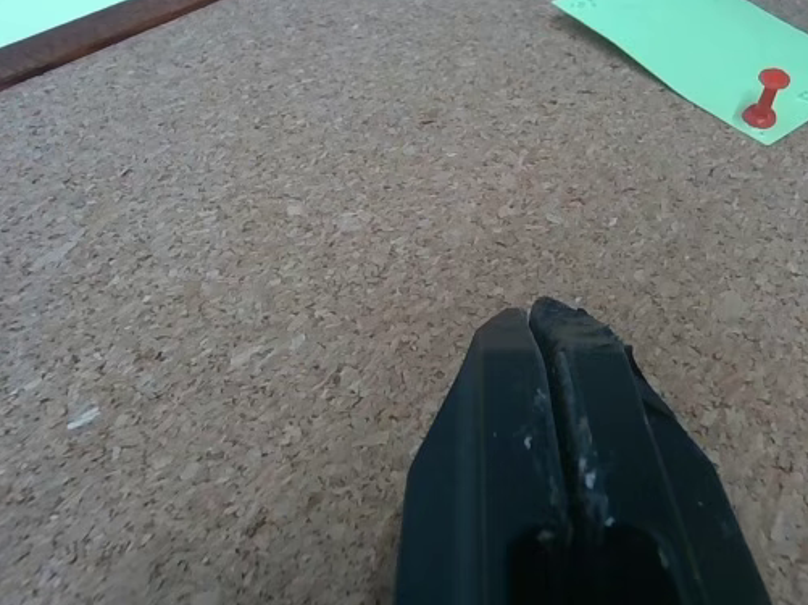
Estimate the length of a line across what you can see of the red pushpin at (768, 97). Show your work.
True span ~ 1.4 cm
Edges: (755, 128), (780, 70)
Span in the image = sqrt((780 - 755)**2 + (128 - 70)**2) = 63 px
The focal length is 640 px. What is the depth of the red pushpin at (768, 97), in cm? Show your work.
Depth = focal length * true span / span in the image = 640 * 1.4 / 63 = 14.2 cm
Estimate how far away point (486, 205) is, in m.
0.13
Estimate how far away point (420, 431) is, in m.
0.10
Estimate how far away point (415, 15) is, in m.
0.19
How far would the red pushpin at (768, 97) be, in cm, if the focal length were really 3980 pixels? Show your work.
Depth = focal length * true span / span in the image = 3980 * 1.4 / 63 = 88.4 cm
